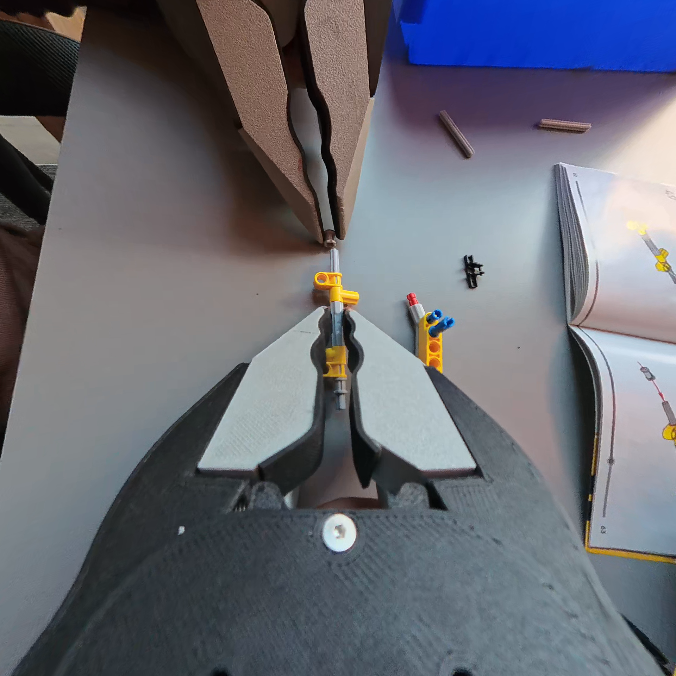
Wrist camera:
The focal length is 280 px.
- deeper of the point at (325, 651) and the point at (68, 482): The point at (68, 482)
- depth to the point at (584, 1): 0.183 metres
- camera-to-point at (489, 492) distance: 0.060 metres
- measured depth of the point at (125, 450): 0.131 metres
